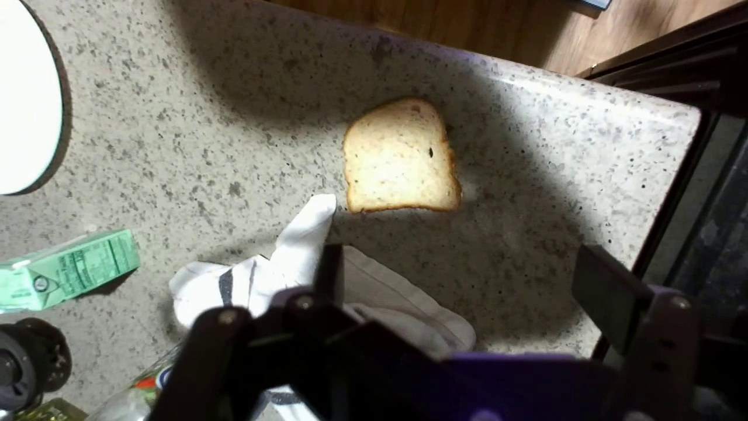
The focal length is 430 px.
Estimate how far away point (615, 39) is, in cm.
97.9
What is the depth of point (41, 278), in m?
0.369
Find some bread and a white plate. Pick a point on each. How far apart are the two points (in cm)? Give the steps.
Bread: at (395, 147), depth ~ 34.0 cm
White plate: at (30, 78), depth ~ 42.7 cm
Offset in the image plane ~ 36.9 cm
Depth offset = 42.7 - 34.0 = 8.7 cm
Total distance = sqrt(offset in the image plane**2 + depth offset**2) = sqrt(36.9**2 + 8.7**2) = 37.9 cm
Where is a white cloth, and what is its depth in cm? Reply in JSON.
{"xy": [208, 285], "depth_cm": 38.9}
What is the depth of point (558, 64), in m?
1.032
